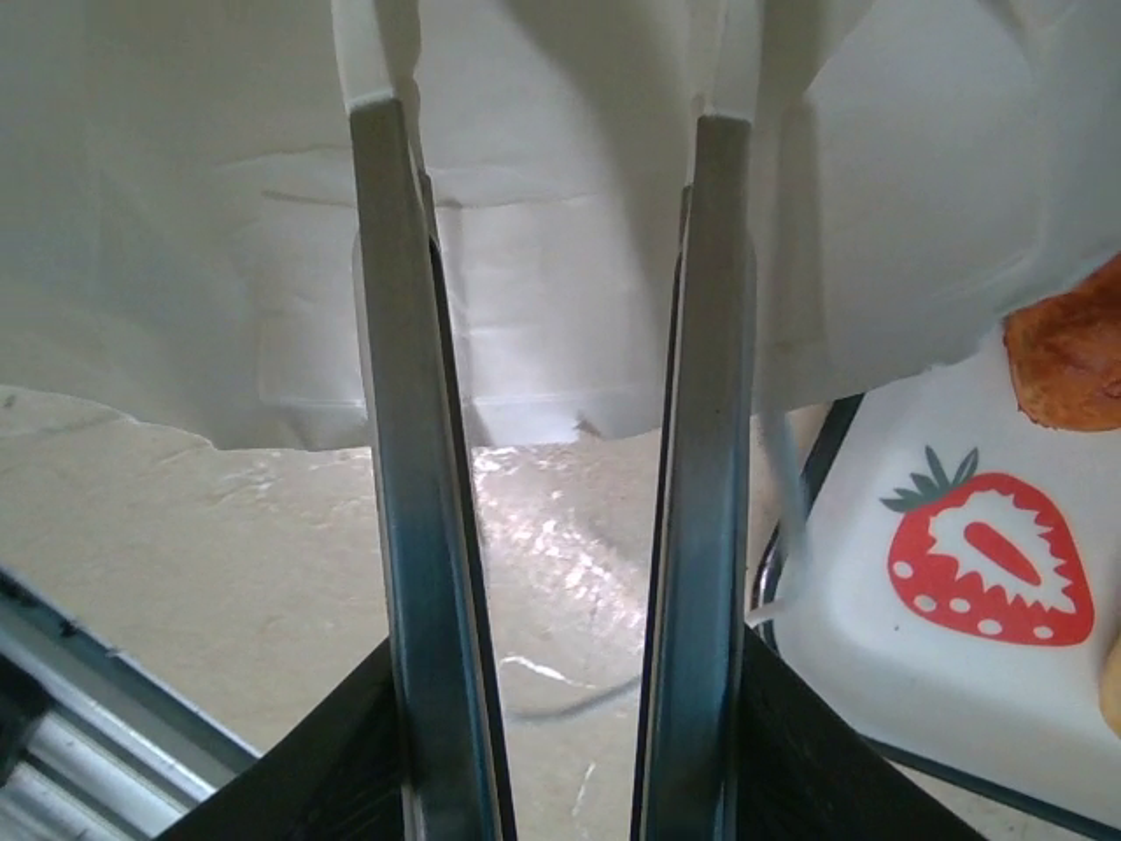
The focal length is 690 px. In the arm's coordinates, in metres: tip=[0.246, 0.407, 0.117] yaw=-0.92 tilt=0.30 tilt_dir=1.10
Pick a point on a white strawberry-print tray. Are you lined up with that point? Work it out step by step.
White strawberry-print tray: pixel (951, 621)
Spot straight below the gripper: (621, 450)
Error right in the picture ≈ 0.094 m
Error up in the picture ≈ -0.048 m
Picture right, in the arm's axes = (cos(yaw), sin(yaw)) = (cos(-0.92), sin(-0.92)) = (0.606, -0.796)
Picture up, in the arm's axes = (-sin(yaw), cos(yaw)) = (0.796, 0.606)
Move = error right × picture right + error up × picture up = 0.094 × (0.606, -0.796) + (-0.048) × (0.796, 0.606) = (0.019, -0.104) m
Target = tip + move = (0.246, 0.407) + (0.019, -0.104) = (0.265, 0.303) m
Length of the move = √(0.019² + (-0.104)²) = 0.106 m
Lined up (within 0.02 m)? 0.106 ≥ 0.02, so no
